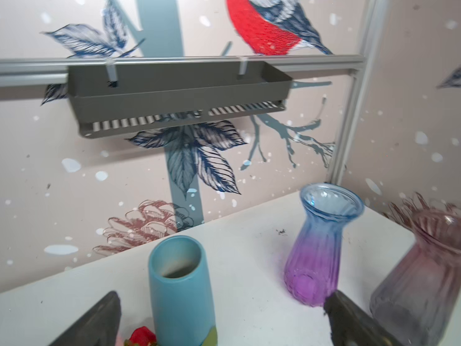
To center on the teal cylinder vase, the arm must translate left.
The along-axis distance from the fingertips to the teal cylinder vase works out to 10 centimetres.
